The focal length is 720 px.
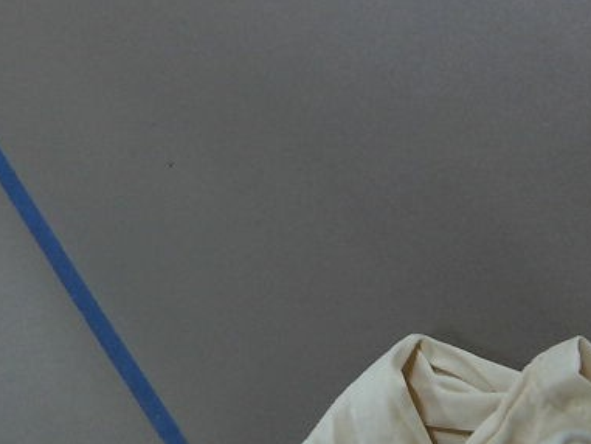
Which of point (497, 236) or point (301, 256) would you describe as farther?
point (301, 256)

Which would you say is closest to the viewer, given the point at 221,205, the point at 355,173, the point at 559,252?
the point at 559,252

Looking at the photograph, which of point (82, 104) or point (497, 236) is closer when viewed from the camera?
point (497, 236)

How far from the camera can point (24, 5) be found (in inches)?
14.27

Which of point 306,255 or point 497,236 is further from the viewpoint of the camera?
point 306,255

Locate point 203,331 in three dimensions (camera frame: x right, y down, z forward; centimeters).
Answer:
(-3.8, 4.6, 31.1)

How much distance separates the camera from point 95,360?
13.17 inches

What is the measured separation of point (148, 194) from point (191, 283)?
0.045 meters

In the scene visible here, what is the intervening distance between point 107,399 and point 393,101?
0.598ft

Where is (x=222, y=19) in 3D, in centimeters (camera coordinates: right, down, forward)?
(-3.2, -8.8, 31.5)

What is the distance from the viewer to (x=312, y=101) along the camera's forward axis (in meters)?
0.295

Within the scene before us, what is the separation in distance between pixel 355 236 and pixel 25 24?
0.201 metres

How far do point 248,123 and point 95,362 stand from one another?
12.9cm

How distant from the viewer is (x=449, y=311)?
0.265 meters

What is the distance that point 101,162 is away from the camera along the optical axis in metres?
0.339

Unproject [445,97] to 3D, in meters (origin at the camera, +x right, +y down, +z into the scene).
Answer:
(0.058, -0.048, 0.271)

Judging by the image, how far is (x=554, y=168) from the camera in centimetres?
25.2

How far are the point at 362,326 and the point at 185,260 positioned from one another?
0.086 metres

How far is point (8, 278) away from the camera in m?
0.358

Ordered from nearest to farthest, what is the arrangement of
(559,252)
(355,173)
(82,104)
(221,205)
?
(559,252) < (355,173) < (221,205) < (82,104)

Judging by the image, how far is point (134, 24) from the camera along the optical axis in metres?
0.335

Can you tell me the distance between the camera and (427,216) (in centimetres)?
27.1

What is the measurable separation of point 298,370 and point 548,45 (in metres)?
0.158
